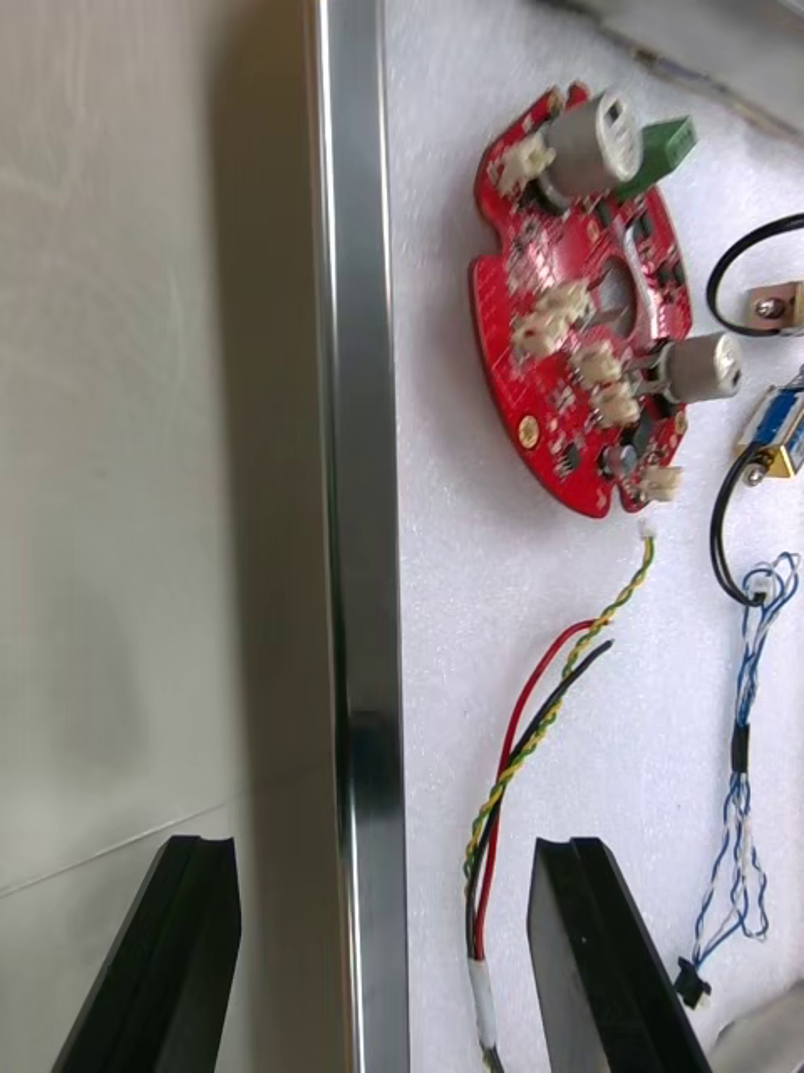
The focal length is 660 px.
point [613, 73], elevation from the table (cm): 0.0
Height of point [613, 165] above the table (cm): 2.8
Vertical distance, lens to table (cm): 11.6
